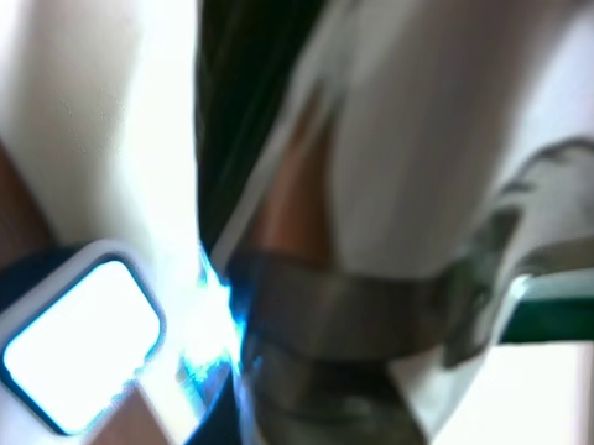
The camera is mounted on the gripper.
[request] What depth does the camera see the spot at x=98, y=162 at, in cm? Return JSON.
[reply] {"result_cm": 24.9}
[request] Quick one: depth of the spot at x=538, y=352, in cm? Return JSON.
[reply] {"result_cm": 27.7}
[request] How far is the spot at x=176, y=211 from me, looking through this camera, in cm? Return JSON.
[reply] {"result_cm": 25.7}
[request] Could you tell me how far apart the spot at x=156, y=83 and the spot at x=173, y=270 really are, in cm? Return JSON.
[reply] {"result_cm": 12.5}
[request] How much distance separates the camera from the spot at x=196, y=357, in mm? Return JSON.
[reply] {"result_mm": 313}
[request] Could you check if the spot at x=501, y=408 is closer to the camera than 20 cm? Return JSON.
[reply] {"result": false}
